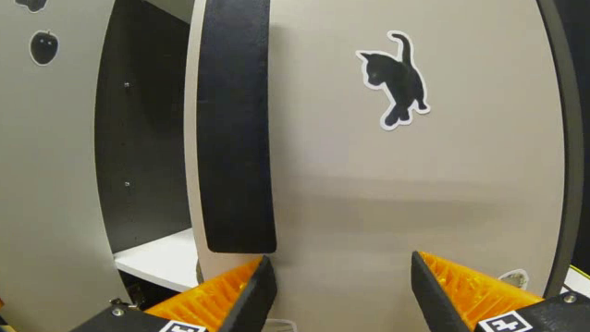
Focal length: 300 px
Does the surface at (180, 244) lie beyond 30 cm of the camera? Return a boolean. true
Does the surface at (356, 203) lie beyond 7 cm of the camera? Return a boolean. true
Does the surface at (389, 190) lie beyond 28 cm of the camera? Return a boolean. false
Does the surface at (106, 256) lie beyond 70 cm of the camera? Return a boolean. false
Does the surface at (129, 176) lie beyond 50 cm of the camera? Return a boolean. false
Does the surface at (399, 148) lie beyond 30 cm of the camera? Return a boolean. false
